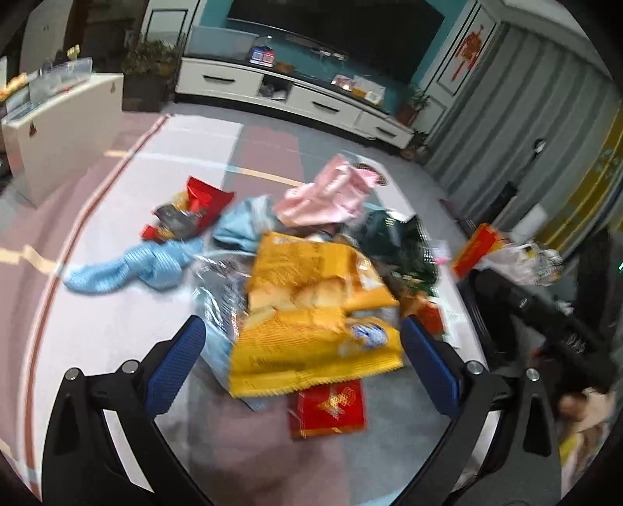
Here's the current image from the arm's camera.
* **foreground pick, the surface at (443, 209) vs the surface at (444, 298):** surface at (444, 298)
* **yellow bag pixel:** (311, 342)
* **sensor-to-surface at (353, 373) distance (centimeters):** 13
